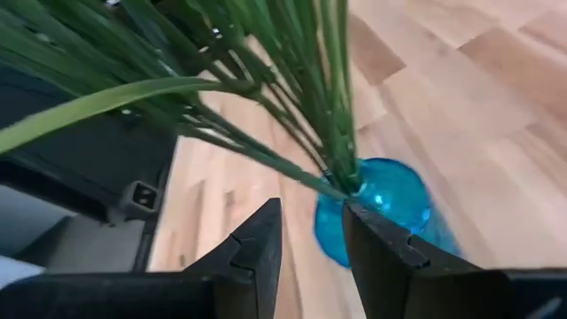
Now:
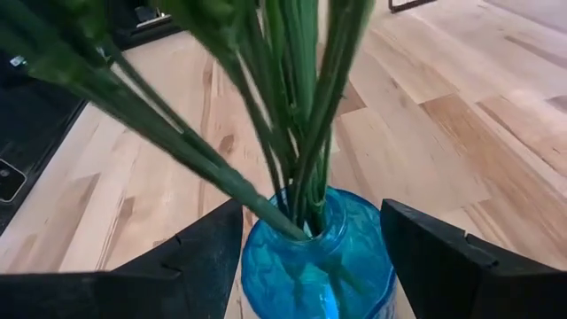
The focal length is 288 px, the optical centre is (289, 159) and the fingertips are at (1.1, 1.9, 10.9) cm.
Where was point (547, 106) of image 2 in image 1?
out of view
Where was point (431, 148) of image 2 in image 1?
[474, 88]
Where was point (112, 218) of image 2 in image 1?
[221, 208]
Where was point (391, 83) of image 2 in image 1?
[427, 36]
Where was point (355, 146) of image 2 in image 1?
[400, 105]
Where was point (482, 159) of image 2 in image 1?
[527, 85]
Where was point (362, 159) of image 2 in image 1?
[408, 116]
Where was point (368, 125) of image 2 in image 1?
[410, 83]
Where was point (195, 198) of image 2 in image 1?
[277, 181]
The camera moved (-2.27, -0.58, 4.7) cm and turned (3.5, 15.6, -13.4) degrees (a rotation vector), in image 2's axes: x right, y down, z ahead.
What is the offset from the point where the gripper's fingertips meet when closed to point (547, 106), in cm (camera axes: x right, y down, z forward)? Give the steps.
In image 1: out of view, so can't triangulate
Estimated depth ≈ 24.2 cm
Right of the camera ≈ 22.0 cm
Down from the camera ≈ -4.5 cm
From the fingertips = (right, down, depth) − fingertips = (22.0, -4.5, 24.2) − (1.1, 1.9, 10.9) = (20.9, -6.4, 13.3) cm
If I closed now, would that point be between the fingertips? no
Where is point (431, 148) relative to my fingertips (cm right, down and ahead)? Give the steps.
In image 1: (474, 88)
Lens distortion: small
Without the rotation = (474, 88) rotated by (-3.5, -15.6, 13.4) degrees = (385, 144)
Disparity in x = 385 − 431 = -46 px
Pixels from centre = 385 − 289 = 96 px
Depth = (focal length × move right − pixels from centre × move ahead) / disparity = (288 × (-2.27) − 96 × 4.7) / (-46) = (-653.76 − 451.2) / (-46) = -1104.96 / (-46) = 24.0 cm
Right of the camera ≈ 12.1 cm
Down from the camera ≈ -0.9 cm
From the fingertips = (right, down, depth) − fingertips = (12.1, -0.9, 24.0) − (1.1, 1.9, 10.9) = (11.0, -2.8, 13.1) cm
If I closed now, would that point be between the fingertips? no
